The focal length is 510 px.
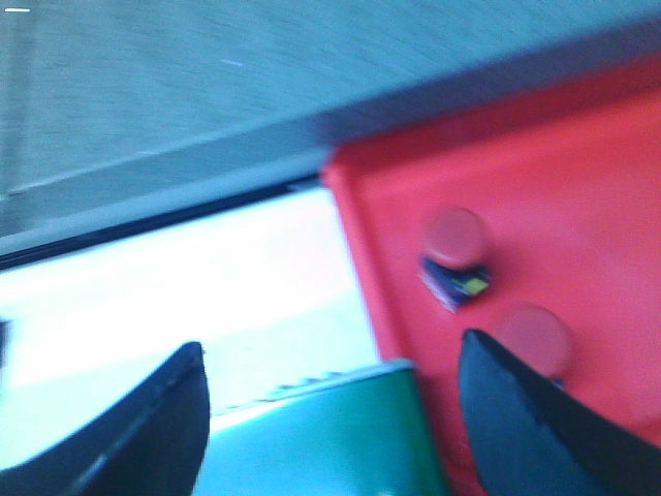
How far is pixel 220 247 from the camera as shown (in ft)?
1.33

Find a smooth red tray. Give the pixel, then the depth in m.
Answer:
(578, 187), 0.373 m

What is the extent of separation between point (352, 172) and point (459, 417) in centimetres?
18.9

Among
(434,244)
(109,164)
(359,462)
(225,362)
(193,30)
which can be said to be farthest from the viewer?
(193,30)

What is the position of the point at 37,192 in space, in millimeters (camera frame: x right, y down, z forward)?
(-194, -29, 344)

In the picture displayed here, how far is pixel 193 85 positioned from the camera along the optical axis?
1.176ft

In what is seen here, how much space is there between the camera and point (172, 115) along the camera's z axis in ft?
1.14

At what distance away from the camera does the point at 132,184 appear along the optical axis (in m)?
0.35

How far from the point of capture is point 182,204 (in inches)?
16.22

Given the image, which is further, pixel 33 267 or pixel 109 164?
pixel 33 267

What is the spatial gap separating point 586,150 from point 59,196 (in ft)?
1.25

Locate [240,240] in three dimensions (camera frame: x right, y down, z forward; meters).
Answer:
(-0.070, 0.004, 0.405)

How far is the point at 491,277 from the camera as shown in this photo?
0.35 metres

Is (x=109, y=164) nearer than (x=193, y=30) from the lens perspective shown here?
Yes

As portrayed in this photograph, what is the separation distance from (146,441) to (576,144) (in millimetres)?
391

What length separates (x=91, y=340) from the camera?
0.39 m

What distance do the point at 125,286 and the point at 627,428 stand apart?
357 mm

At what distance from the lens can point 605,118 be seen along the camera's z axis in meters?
0.39
